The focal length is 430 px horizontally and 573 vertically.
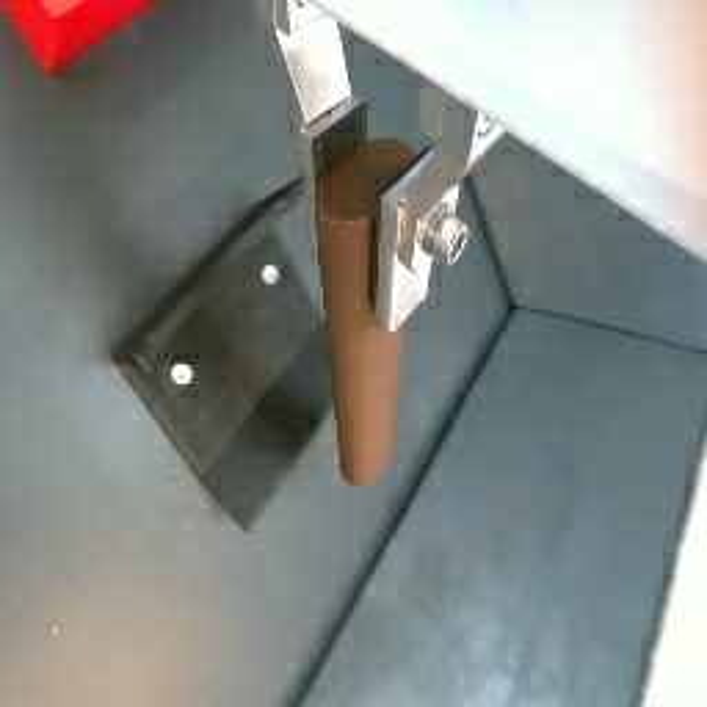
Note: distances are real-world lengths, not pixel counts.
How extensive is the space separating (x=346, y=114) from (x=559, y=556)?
35.0cm

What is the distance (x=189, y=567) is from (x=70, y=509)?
7.4 cm

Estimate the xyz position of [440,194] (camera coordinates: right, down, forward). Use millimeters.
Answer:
(23, -29, 106)

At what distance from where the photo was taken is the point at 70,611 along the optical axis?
0.231 m

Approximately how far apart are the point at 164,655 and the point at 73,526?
83 millimetres

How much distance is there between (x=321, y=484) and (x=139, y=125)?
21.7 centimetres

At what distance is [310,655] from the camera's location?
32.4cm

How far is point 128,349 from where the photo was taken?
21.7cm

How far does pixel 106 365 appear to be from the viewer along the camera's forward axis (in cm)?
24.0

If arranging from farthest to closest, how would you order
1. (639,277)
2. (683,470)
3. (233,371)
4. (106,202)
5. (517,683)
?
(639,277), (683,470), (517,683), (233,371), (106,202)

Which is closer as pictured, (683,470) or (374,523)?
(374,523)

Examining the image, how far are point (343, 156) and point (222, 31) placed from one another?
0.197 m

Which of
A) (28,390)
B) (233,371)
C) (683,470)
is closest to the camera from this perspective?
(28,390)

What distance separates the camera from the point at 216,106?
276mm

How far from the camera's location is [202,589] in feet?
0.900

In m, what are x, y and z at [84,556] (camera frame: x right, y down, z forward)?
(-0.143, 0.084, 0.234)

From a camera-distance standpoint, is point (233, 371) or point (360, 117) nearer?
point (360, 117)

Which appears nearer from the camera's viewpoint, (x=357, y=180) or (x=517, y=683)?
(x=357, y=180)

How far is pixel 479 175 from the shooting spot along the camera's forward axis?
0.421 metres

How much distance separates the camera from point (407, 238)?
0.110 meters

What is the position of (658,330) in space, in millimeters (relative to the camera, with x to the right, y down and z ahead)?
(337, -19, 460)

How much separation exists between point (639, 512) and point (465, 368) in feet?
0.592

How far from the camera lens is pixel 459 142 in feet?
0.335
